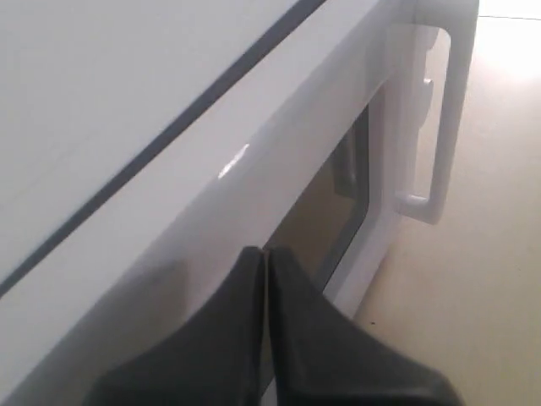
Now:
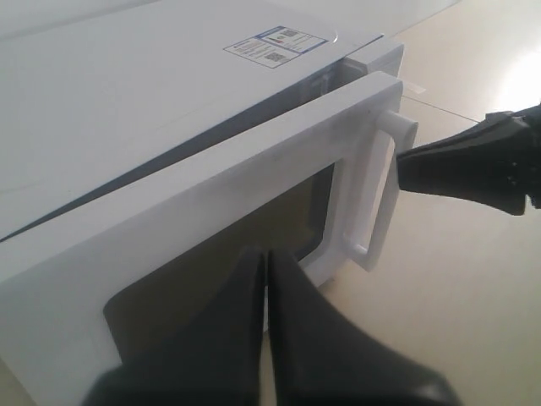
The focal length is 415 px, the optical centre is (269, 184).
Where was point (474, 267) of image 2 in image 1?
out of view
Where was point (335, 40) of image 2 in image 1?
out of view
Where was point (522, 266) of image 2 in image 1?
out of view
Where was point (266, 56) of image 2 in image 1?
out of view
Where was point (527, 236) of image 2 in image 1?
out of view
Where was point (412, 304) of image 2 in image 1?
[527, 261]
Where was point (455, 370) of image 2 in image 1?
out of view
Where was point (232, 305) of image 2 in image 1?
on the gripper
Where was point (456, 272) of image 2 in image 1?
out of view
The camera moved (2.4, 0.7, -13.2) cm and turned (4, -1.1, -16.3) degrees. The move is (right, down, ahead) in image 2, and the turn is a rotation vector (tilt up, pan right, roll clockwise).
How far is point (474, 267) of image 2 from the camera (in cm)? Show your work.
In image 1: out of view, so can't triangulate
Depth ~ 48.0 cm
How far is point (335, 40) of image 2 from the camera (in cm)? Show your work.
In image 1: out of view, so can't triangulate
Depth ~ 37.9 cm
